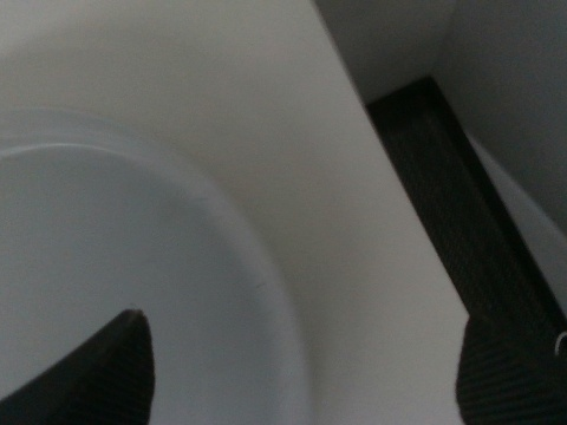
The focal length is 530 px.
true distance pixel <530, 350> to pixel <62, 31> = 0.173 m
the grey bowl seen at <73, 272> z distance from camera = 0.187 m
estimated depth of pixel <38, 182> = 0.188 m
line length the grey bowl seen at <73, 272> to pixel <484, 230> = 0.725 m
